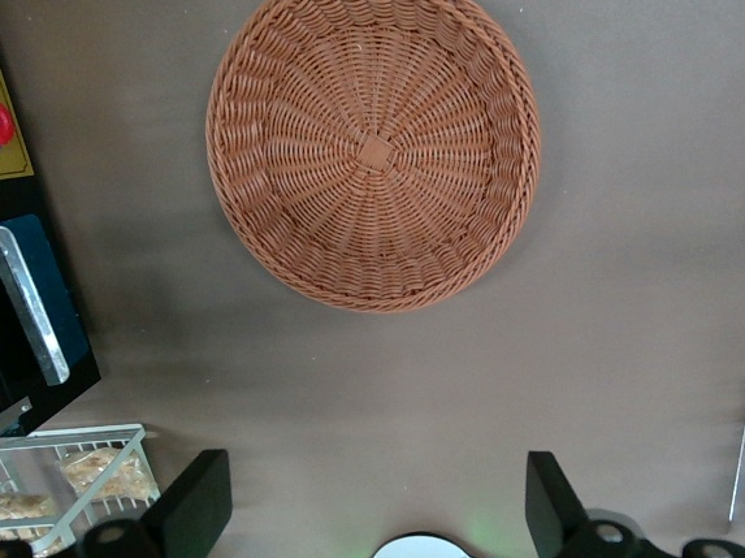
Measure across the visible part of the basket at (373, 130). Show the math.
Real size ≈ 28.9 cm
Edge pixels: (207, 145), (538, 145)
Apparent size = 538 - 207 = 331 px
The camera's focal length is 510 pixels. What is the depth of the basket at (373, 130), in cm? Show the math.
Distance = focal length · real size / apparent size = 510 · 28.9 / 331 = 44.5 cm
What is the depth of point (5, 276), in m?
0.430
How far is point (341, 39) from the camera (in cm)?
44.7
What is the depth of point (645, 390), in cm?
57.8
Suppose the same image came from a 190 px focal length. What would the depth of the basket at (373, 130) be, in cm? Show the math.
Distance = focal length · real size / apparent size = 190 · 28.9 / 331 = 16.6 cm
